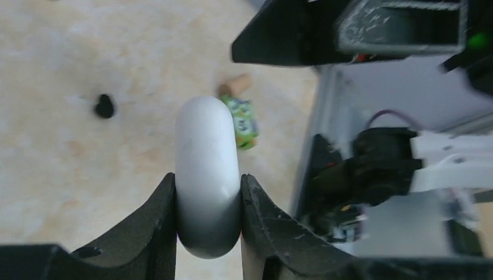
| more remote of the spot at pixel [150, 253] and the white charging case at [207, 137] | the white charging case at [207, 137] |
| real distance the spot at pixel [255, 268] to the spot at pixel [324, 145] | 21.2 inches |
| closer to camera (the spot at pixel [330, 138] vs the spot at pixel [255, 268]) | the spot at pixel [255, 268] |
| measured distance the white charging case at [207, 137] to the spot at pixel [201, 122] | 0.3 inches |
